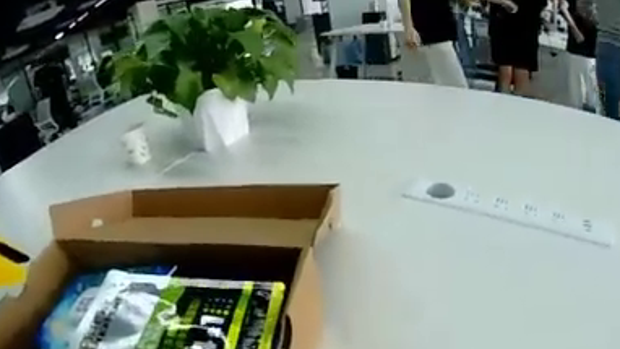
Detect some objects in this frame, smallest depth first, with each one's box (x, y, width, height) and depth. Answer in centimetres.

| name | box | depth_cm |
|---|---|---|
| white power strip | [404, 179, 211, 68] | 40.1 |
| green potted plant | [112, 8, 185, 143] | 55.2 |
| white paper cup | [122, 125, 29, 41] | 68.3 |
| office chair | [34, 97, 26, 47] | 393.5 |

